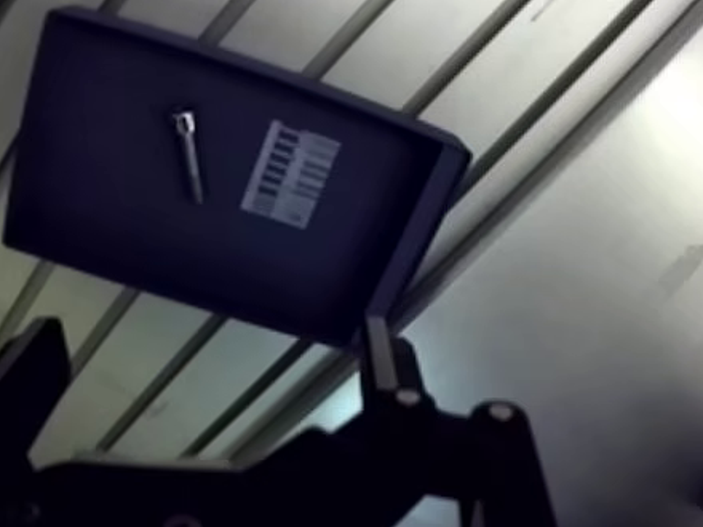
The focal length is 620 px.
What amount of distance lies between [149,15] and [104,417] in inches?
10.14

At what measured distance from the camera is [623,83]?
1.000 ft

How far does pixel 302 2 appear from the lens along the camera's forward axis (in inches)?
10.72

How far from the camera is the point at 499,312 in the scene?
35.0cm

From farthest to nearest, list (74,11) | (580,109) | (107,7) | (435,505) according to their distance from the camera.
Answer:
(435,505) > (580,109) > (107,7) > (74,11)

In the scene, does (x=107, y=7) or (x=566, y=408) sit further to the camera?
(x=566, y=408)

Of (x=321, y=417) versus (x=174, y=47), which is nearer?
(x=174, y=47)

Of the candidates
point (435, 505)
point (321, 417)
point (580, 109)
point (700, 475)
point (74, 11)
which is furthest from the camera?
point (700, 475)

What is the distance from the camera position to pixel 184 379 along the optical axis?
36.6cm

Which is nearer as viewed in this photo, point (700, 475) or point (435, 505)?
point (435, 505)

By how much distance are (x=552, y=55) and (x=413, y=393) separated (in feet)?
0.772

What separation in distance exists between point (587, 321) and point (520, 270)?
6.5 cm

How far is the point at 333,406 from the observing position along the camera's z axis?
1.218ft

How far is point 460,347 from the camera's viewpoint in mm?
358

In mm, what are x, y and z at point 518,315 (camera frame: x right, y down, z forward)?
(99, 30, 352)

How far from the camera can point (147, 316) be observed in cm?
34.4

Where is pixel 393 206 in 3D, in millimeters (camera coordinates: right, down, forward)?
(22, -30, 320)

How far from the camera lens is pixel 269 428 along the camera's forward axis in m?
0.387

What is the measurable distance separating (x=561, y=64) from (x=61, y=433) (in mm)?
391

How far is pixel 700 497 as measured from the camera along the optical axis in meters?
0.474

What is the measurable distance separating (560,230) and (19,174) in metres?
0.288

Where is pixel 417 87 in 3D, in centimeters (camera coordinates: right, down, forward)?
(3.4, -8.8, 29.7)

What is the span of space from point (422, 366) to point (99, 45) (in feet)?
0.832
